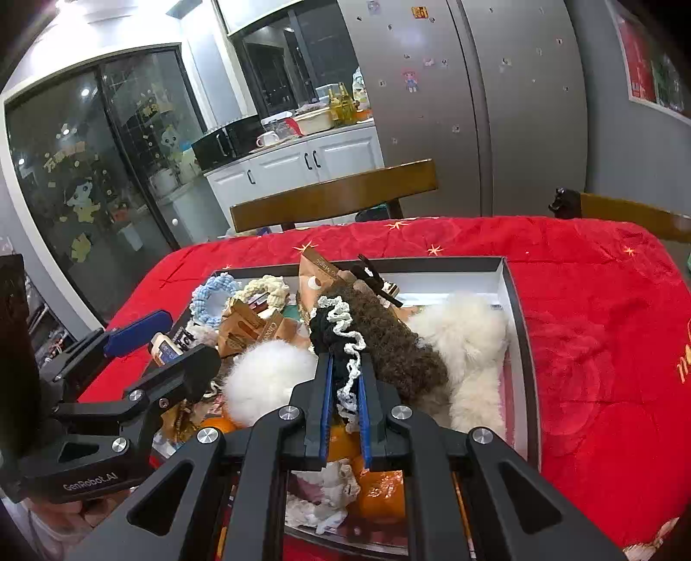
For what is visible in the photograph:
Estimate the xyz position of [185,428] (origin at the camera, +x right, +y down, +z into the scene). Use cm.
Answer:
(-13.0, 11.0, 16.8)

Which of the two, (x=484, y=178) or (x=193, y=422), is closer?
(x=193, y=422)

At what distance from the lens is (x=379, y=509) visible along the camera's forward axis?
0.09 meters

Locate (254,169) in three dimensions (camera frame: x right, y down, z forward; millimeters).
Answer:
(-588, -809, 1532)

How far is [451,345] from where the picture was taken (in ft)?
0.36

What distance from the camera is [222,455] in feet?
0.20

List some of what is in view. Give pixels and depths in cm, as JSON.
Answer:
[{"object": "crowded tray", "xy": [516, 302], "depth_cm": 15.8}, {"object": "black scrunchie", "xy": [333, 338], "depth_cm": 11.6}]

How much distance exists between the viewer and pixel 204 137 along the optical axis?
55.42 inches

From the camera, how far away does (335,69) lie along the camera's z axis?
1302 millimetres

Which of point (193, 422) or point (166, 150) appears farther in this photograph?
point (166, 150)

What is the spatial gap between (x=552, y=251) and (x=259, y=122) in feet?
6.54

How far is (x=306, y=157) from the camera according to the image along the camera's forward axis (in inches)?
55.72

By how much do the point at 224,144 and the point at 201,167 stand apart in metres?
0.32

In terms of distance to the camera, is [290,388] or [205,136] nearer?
[290,388]

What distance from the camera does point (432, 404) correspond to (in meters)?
0.10

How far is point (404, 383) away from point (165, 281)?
48.8cm

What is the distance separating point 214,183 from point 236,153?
317 millimetres

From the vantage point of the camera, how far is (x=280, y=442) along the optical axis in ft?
0.21
